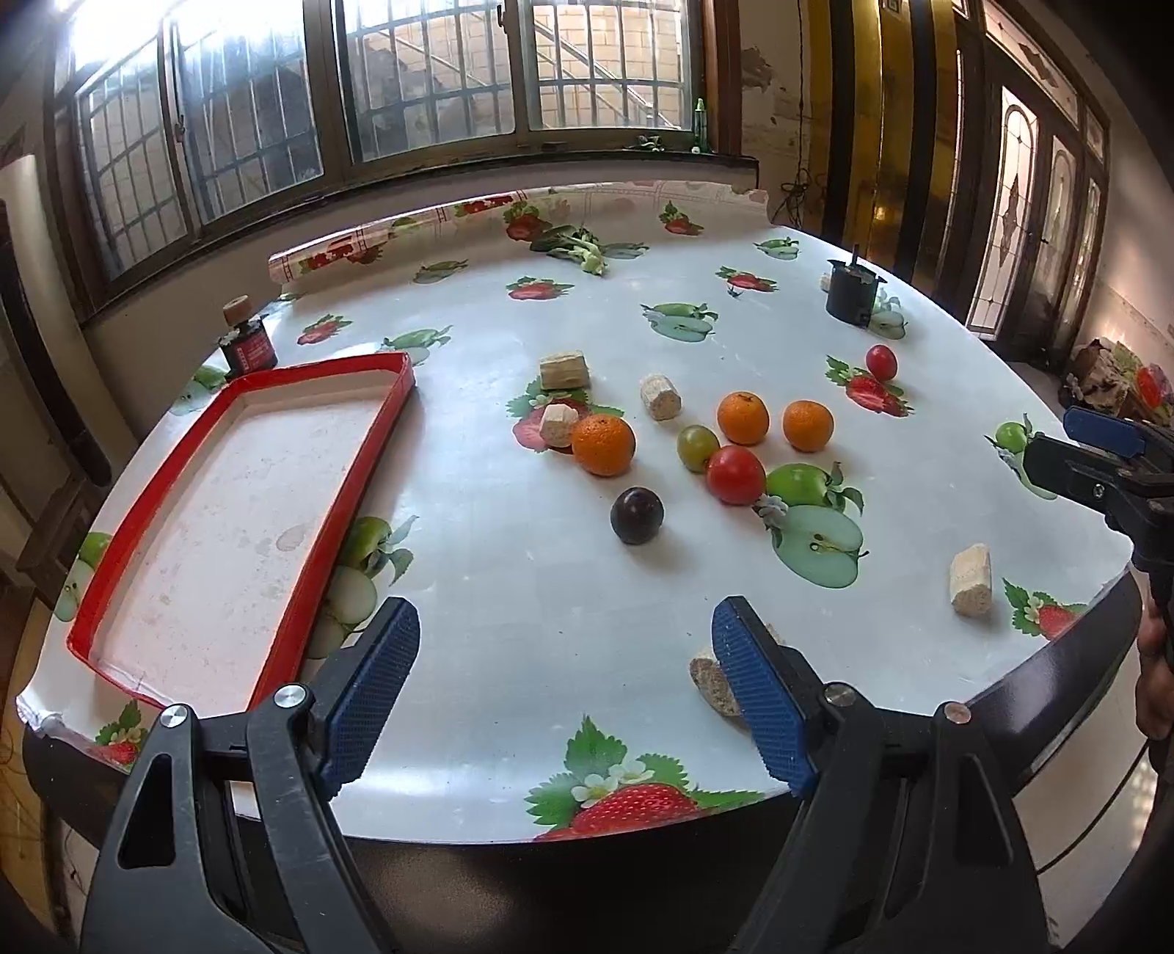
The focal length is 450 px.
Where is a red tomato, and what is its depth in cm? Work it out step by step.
Location: (735, 478)
Opposite edges: (735, 445), (735, 504)
Span in pixels = 504 - 445 = 59 px
Real span: about 3.2 cm
Distance = focal length * real span / span in pixels = 450 * 3.2 / 59 = 24.4 cm
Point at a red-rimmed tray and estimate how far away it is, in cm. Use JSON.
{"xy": [202, 597], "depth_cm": 20.6}
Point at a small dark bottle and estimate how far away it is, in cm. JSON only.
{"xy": [246, 346], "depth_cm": 38.4}
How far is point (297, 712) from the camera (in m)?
0.063
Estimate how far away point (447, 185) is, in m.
1.155
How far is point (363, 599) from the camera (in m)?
0.211
